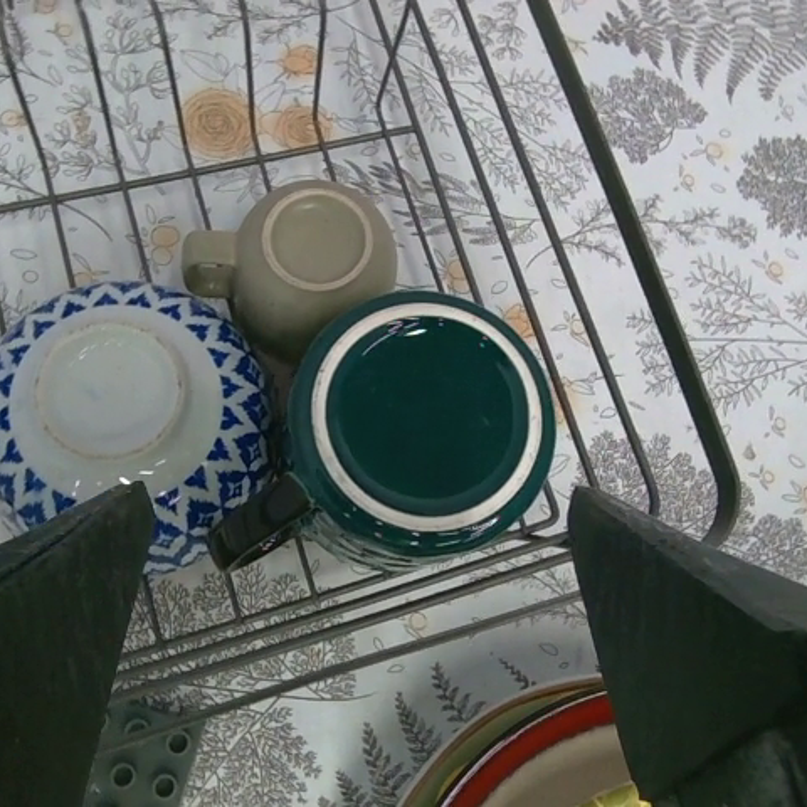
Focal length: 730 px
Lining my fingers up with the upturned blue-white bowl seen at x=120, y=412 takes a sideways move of 7.6 centimeters to the left.
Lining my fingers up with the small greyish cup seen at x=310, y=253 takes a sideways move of 1.7 centimeters to the left.
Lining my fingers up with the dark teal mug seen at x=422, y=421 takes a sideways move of 2.0 centimeters to the right.
